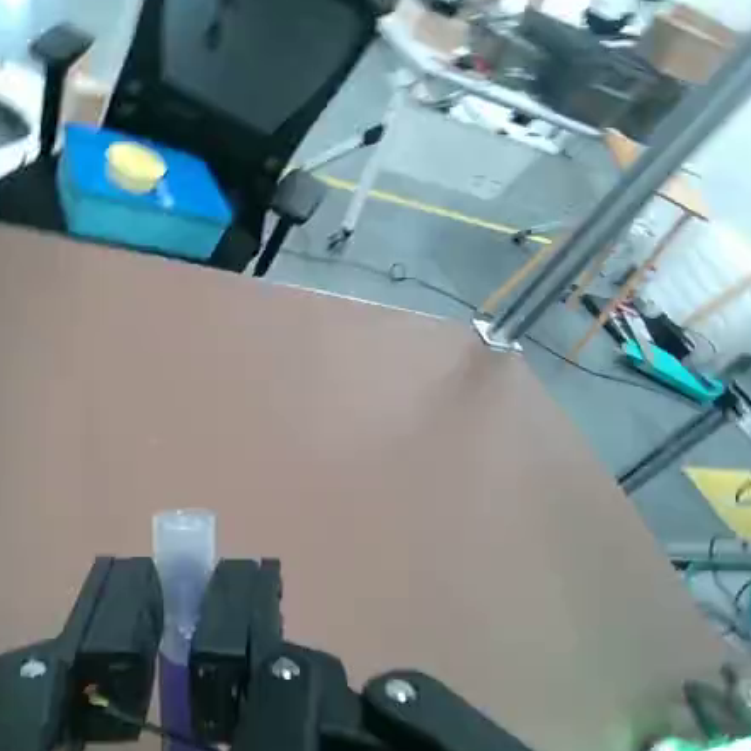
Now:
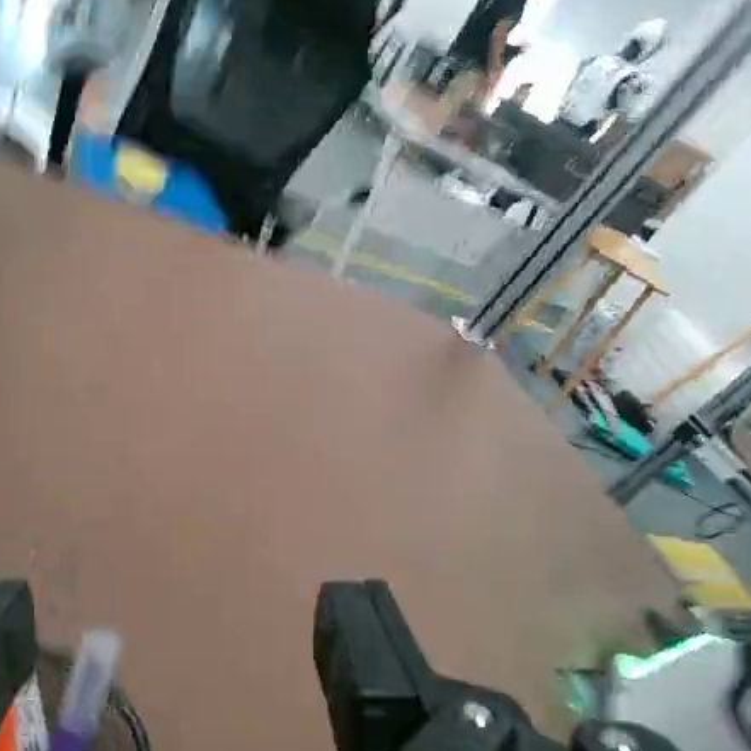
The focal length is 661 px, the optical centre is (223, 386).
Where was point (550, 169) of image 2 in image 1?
[577, 87]
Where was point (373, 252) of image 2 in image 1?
[391, 192]
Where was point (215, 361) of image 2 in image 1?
[222, 449]
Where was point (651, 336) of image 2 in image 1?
[689, 253]
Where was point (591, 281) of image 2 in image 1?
hidden
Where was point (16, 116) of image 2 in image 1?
[4, 87]
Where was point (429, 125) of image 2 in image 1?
[443, 50]
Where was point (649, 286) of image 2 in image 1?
[688, 212]
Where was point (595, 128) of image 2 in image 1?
[629, 22]
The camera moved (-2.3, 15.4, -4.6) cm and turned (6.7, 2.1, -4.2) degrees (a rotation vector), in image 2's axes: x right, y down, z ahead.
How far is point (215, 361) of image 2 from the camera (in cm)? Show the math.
Same point in image 1: (222, 449)
Lens distortion: small
Corrected for the turn = (222, 449) rotated by (-6.7, -2.1, 4.2) degrees = (190, 527)
Disparity in y = 527 − 361 = 166 px
Pixels from centre = 527 − 386 = 141 px
Depth = (focal length × move down − pixels from centre × move ahead) / disparity = (661 × 15.4 − 141 × (-4.6)) / 166 = (10179.4 − (-648.6)) / 166 = 10828 / 166 = 65.2 cm
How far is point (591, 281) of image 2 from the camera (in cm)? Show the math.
Same point in image 1: hidden, so can't triangulate
Estimated depth ≈ 353.0 cm
